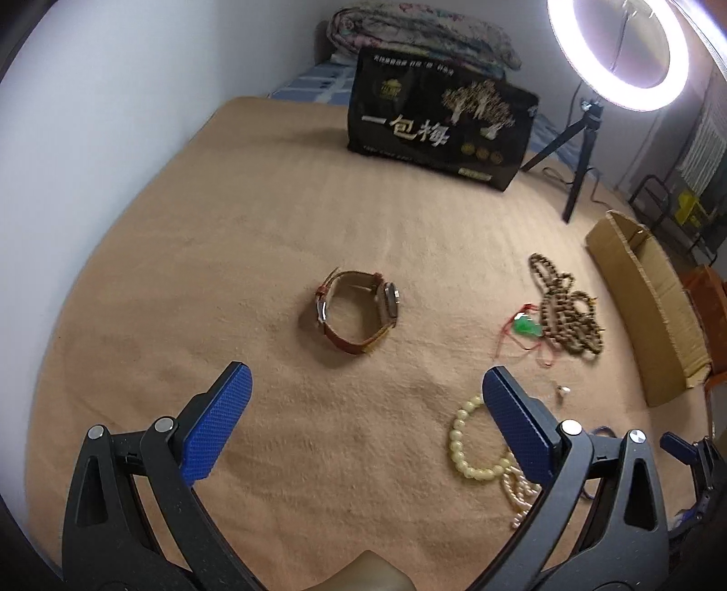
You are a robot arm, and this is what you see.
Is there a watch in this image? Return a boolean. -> true
